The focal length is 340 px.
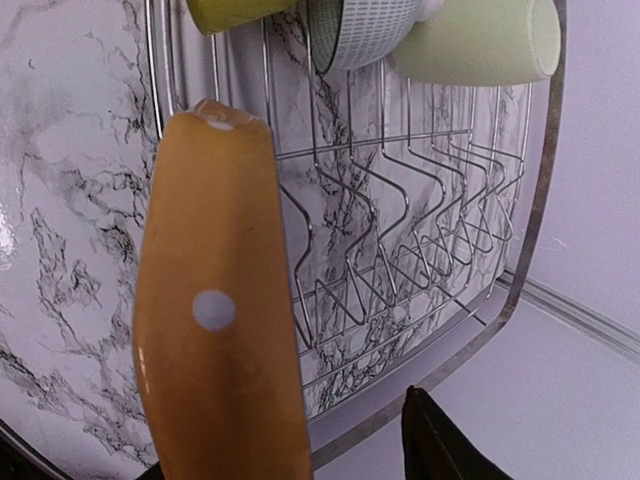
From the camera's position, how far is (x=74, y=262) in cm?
17.3

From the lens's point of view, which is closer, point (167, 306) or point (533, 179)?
point (167, 306)

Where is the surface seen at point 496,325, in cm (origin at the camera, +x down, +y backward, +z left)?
(9.2, -31.7, -19.2)

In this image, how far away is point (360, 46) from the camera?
12.6 centimetres

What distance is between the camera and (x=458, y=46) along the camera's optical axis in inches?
6.67

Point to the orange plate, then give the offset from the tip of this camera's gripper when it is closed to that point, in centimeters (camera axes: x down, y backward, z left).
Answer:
[215, 331], offset (-3.7, 4.3, 1.7)

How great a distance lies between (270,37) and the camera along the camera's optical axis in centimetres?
19.2

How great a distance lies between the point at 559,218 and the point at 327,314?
441 millimetres

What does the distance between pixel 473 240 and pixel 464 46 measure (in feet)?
1.083

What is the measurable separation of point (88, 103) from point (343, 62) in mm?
134

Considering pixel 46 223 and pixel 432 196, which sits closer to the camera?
pixel 46 223

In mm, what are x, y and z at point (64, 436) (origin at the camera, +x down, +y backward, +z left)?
(165, -200, 205)

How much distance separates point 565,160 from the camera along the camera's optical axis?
43.1cm

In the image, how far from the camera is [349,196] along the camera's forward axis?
28.0 centimetres

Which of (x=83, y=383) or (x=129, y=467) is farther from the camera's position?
(x=129, y=467)

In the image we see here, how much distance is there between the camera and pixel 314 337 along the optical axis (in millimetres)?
322

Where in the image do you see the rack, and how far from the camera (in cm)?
(530, 230), 29.0 cm

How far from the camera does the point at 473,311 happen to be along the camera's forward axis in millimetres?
529

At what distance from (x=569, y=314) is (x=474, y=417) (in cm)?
28.1
